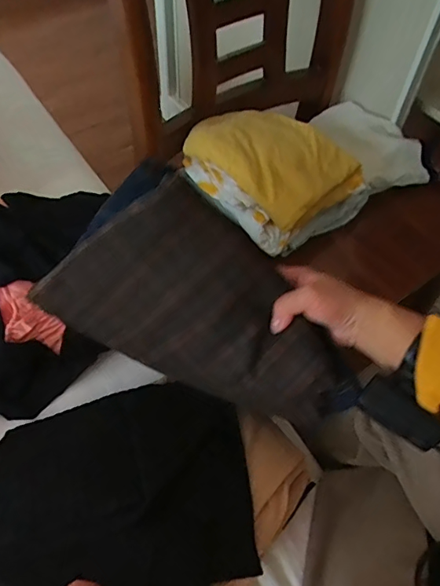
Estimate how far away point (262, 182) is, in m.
0.72
